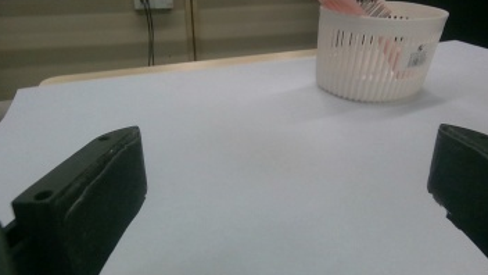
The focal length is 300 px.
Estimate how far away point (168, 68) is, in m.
0.513
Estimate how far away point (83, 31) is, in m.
1.272
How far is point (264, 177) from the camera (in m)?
0.243
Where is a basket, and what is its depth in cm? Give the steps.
Position in the image: (377, 49)
Edge pixels: (318, 51), (433, 51)
Size in the image = 433 - 318 = 115 px
Real size: about 13.2 cm
Distance from the camera = focal length * real size / size in the image = 300 * 13.2 / 115 = 34.4 cm
